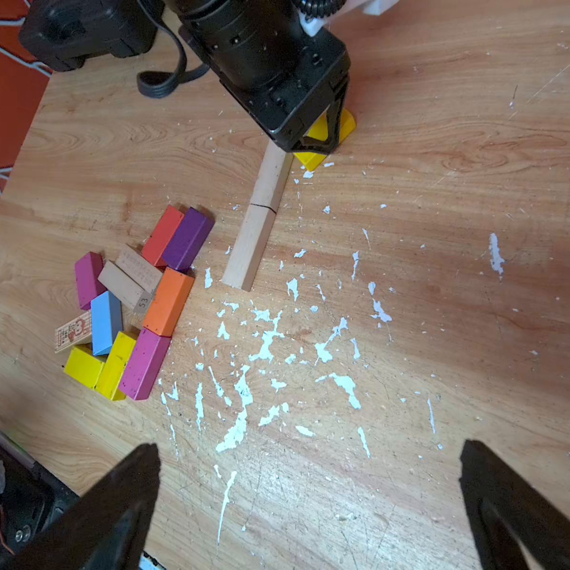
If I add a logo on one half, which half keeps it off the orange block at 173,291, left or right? right
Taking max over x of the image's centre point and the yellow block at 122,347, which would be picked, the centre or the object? the centre
